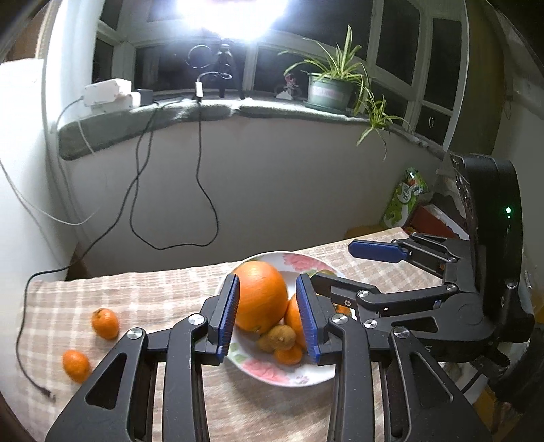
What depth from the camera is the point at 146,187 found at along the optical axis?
432mm

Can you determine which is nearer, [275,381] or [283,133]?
[275,381]

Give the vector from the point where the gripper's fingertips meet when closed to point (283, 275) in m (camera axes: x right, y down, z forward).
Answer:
(0.020, 0.031, 0.145)

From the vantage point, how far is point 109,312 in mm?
177

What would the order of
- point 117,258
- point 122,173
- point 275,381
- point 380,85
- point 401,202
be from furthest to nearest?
point 380,85, point 401,202, point 117,258, point 122,173, point 275,381

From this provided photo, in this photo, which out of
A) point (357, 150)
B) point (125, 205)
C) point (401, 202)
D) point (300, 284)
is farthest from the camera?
point (401, 202)

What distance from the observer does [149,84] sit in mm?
816

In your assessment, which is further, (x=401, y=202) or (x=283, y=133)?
(x=401, y=202)

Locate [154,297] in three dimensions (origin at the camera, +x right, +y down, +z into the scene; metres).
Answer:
(-0.150, 0.093, 0.234)

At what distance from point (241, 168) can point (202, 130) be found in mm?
139

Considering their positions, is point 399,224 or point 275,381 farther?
point 399,224

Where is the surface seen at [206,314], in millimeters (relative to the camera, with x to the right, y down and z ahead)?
(-27, 38, 82)

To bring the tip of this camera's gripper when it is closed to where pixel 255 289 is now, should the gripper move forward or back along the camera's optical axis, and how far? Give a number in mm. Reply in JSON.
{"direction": "forward", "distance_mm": 58}

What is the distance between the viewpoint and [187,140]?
1.338 ft

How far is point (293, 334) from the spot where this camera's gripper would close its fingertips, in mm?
84

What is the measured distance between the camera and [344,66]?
0.473m

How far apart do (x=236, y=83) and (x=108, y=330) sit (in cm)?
59.2

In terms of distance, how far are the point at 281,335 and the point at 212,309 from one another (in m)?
0.113

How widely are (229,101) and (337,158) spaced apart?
1.162 ft

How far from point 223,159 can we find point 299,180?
0.752 ft

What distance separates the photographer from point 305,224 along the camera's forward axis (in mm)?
713

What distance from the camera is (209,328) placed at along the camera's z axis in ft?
0.244

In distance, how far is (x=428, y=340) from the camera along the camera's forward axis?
7.1cm

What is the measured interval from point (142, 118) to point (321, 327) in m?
0.464

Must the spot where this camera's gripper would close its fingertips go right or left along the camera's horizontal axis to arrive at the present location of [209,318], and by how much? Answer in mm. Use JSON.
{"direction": "left", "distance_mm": 24}

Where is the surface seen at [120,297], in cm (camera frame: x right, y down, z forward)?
(-19.8, 9.6, 21.8)

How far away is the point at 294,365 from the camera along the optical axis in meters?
0.179
